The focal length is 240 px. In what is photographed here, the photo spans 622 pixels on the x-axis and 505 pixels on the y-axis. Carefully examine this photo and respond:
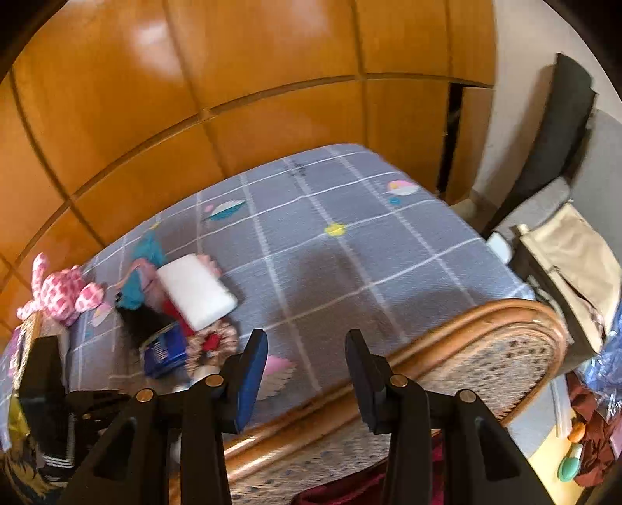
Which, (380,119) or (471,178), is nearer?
(380,119)

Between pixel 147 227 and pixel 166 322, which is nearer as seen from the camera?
pixel 166 322

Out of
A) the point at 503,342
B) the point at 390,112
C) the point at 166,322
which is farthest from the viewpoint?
the point at 390,112

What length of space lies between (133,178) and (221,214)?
0.237m

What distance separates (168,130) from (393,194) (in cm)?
45.3

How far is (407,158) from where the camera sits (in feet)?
2.129

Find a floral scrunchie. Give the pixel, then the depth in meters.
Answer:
(212, 342), 0.244 meters

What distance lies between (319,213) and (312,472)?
0.346 metres

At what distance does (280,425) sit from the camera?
4.29 inches

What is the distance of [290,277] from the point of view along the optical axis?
0.314 meters

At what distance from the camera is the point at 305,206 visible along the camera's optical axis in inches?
15.44

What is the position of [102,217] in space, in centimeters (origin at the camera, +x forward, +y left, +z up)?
(40.7, 48.2, 12.7)

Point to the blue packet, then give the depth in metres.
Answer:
[163,352], 0.237 metres

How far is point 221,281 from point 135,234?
0.294 meters

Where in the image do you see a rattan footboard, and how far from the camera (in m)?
(486, 350), 0.122 m

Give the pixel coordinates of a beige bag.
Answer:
(575,256)

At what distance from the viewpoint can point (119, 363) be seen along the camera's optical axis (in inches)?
10.27

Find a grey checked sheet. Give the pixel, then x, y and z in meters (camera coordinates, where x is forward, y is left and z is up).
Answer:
[350,253], at (0.324, -0.061, 0.024)

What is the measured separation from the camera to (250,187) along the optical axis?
0.448m

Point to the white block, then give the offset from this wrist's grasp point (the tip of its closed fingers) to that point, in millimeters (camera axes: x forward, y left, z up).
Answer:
(196, 289), offset (122, 124, 15)

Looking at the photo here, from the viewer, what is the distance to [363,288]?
0.290m

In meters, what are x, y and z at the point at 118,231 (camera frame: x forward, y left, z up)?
(0.455, 0.464, 0.097)

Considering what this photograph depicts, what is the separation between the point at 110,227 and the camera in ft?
1.427
